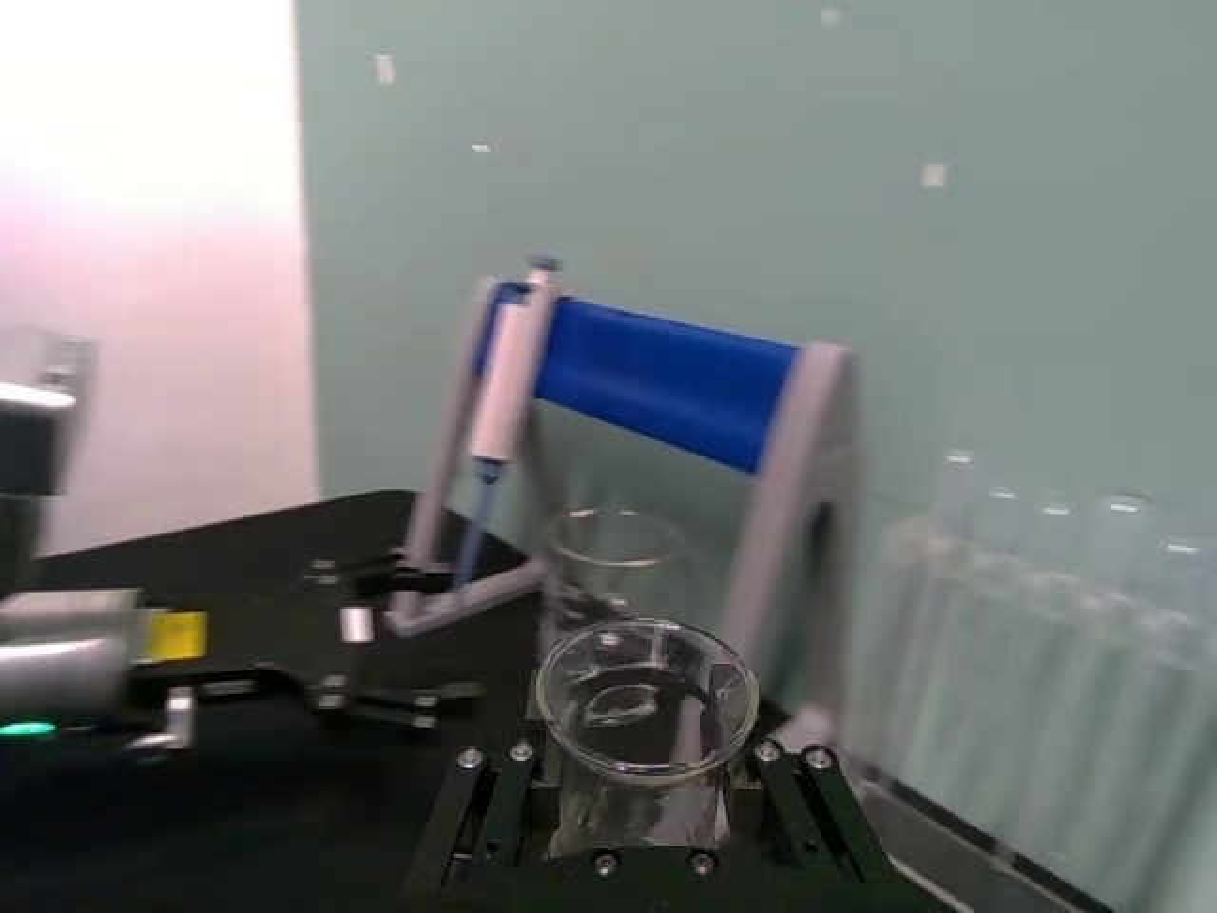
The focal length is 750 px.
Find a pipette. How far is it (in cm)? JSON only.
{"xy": [521, 328], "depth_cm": 47.9}
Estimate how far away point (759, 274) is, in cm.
48.3
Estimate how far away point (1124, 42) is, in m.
0.325
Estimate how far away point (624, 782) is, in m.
0.133
